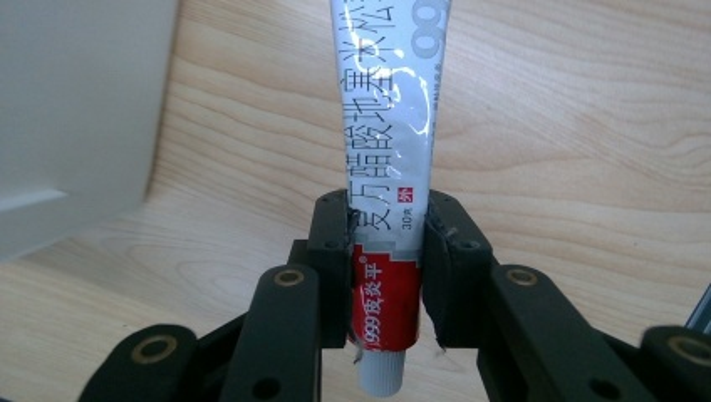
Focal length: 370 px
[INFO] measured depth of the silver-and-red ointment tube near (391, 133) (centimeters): 8.2
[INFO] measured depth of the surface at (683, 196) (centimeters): 18.4
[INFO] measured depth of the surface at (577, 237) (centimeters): 19.1
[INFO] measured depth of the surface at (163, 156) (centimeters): 19.1
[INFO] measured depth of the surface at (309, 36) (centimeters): 17.6
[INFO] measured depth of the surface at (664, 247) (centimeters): 19.0
